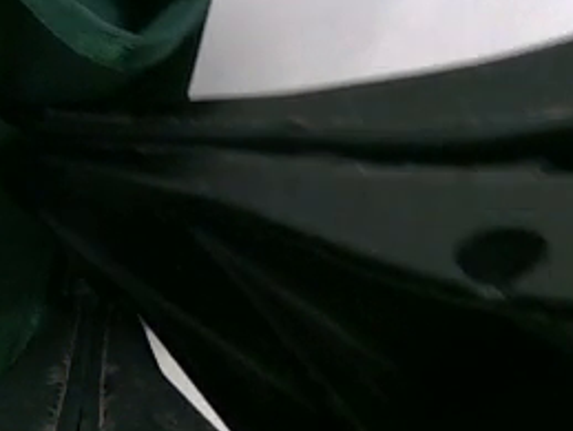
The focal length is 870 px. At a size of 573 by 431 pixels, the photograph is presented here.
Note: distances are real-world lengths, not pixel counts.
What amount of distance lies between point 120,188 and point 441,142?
0.042 meters

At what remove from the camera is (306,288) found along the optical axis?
110mm

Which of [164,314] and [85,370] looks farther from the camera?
[164,314]

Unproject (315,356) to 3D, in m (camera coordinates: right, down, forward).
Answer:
(0.003, 0.018, 0.113)

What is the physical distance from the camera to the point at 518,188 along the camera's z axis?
0.099m

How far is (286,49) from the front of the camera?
0.612 ft

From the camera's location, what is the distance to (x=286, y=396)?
122mm

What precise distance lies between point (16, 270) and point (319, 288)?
5.9 centimetres

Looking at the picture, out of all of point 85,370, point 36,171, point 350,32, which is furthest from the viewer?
point 350,32

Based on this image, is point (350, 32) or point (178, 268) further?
point (350, 32)

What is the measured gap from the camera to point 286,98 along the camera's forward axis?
0.388ft

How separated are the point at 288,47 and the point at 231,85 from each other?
17 millimetres

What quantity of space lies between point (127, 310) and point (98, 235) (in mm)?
15

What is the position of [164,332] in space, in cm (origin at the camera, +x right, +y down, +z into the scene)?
(-1.8, 1.8, 12.8)

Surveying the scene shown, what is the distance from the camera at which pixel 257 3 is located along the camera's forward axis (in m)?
0.175

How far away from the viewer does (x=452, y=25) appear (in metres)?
0.227

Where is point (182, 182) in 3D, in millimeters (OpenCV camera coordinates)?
(-14, -4, 113)

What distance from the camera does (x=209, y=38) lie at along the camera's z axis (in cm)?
16.9

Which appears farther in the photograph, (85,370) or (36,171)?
(36,171)

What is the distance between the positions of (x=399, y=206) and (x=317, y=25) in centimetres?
9.8

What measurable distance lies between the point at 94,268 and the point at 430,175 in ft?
0.169

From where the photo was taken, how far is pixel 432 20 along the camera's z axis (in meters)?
0.221

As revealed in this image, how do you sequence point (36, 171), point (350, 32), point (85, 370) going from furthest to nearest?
point (350, 32), point (36, 171), point (85, 370)
